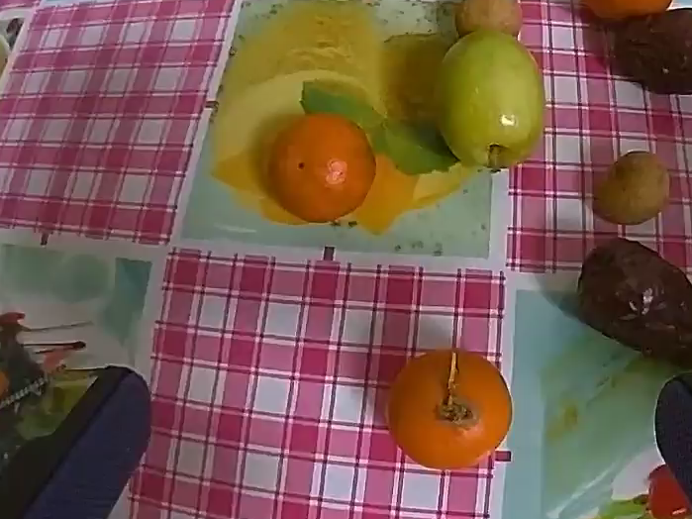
Any idea how wide the tall green pear-like fruit is? Answer in mm.

36 mm

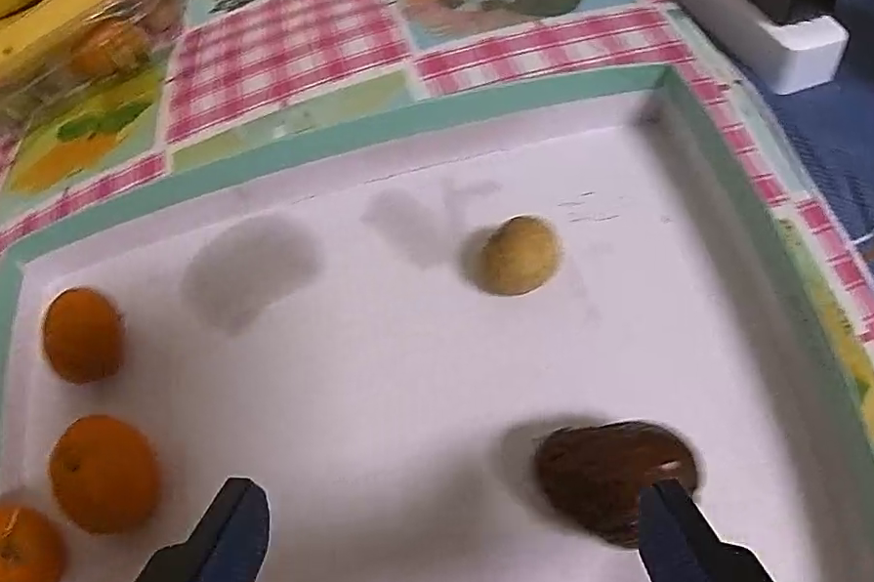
Any idea how wide the small round fruit at (522, 256) is? Answer in mm.

32 mm

